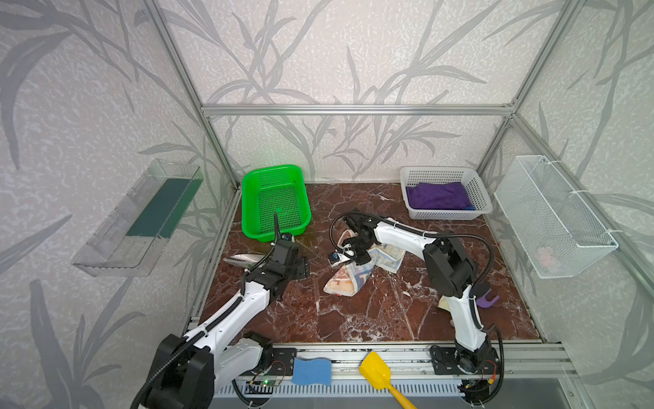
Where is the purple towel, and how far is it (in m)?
(451, 195), 1.152 m
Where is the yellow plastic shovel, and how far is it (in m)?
(374, 369), 0.729 m
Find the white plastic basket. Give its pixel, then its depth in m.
(468, 176), 1.171 m
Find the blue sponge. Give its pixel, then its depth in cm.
(306, 370), 71.3 cm
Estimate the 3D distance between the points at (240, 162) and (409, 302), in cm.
94.5
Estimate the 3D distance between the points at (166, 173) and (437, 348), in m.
1.01
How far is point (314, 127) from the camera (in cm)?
105.2
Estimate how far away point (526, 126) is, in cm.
91.5
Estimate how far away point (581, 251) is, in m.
0.60
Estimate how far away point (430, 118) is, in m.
1.03
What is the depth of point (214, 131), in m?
1.03
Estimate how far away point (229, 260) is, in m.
0.97
